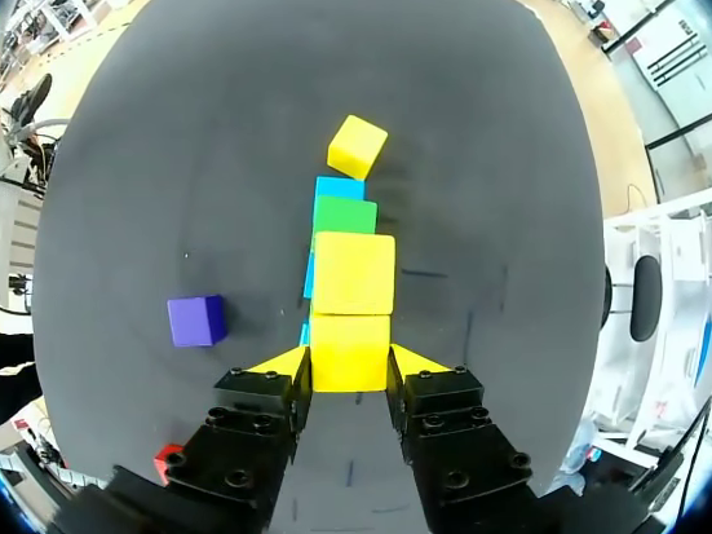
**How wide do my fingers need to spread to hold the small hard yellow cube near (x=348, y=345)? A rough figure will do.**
Something like 29 mm.

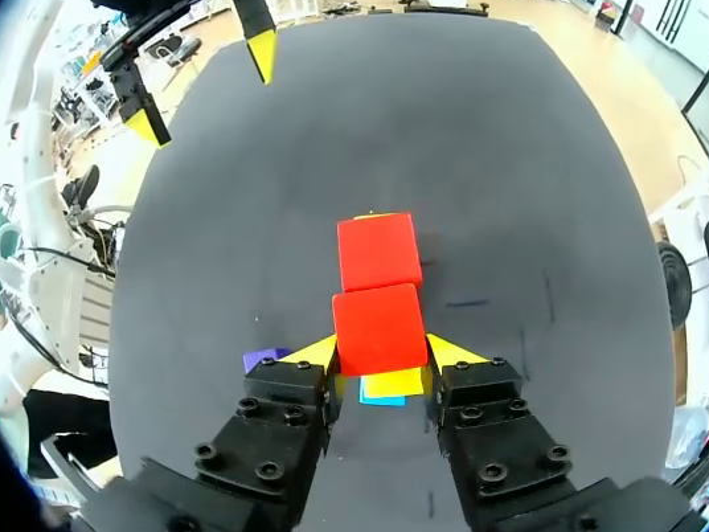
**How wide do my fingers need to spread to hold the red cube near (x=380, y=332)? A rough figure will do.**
Something like 28 mm.

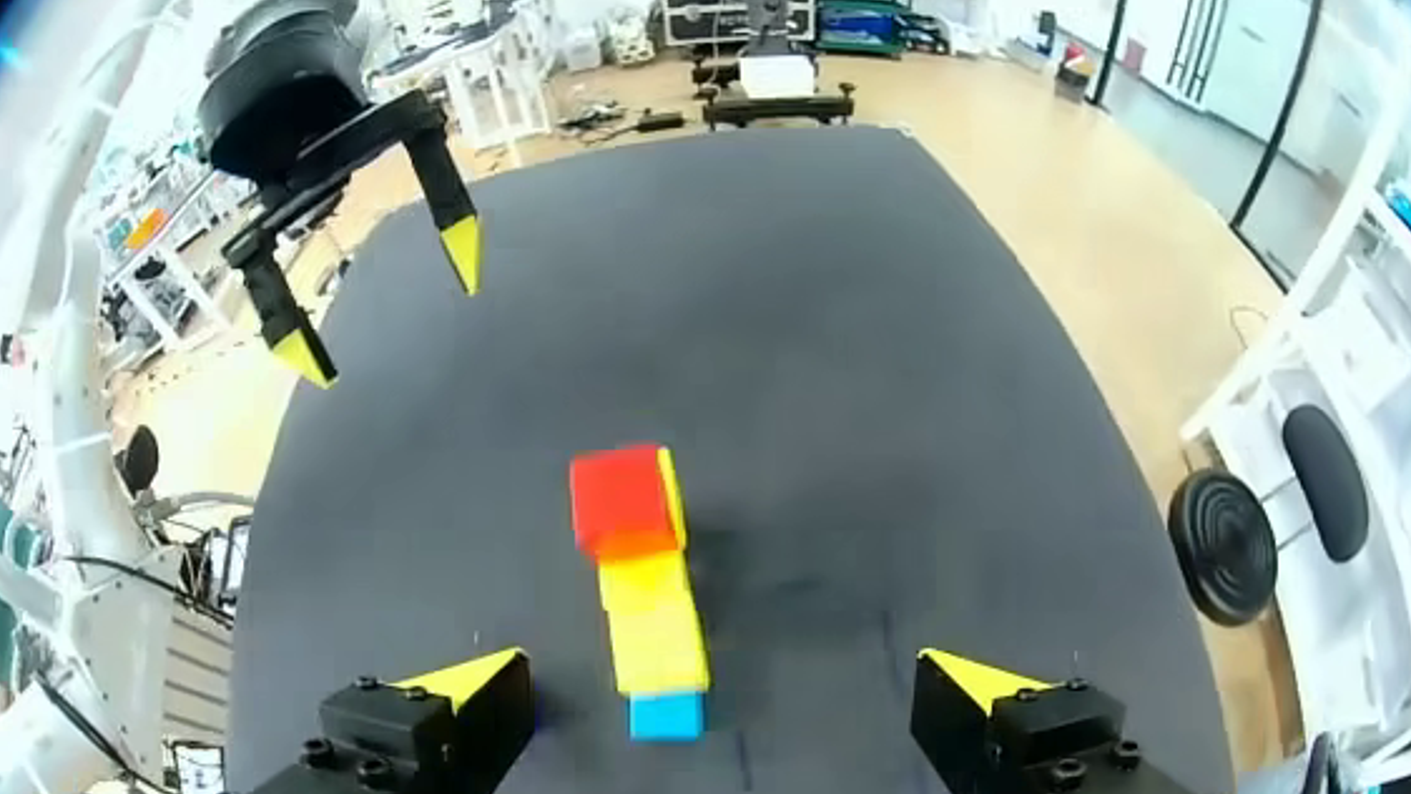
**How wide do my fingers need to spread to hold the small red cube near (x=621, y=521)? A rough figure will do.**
Something like 32 mm.

